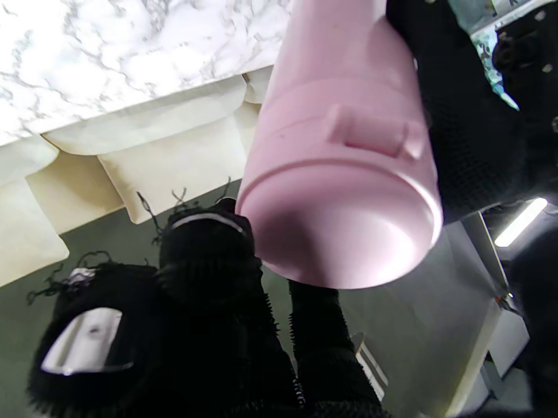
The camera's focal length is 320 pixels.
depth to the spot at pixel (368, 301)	90.6 centimetres
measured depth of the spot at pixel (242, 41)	45.7 centimetres
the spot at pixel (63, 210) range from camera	52.5 centimetres
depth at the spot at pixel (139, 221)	60.1 centimetres
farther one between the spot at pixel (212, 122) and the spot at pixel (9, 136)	the spot at pixel (212, 122)
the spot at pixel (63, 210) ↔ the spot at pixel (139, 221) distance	12.9 centimetres
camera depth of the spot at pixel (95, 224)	55.2 centimetres
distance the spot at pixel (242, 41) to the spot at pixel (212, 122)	28.2 centimetres
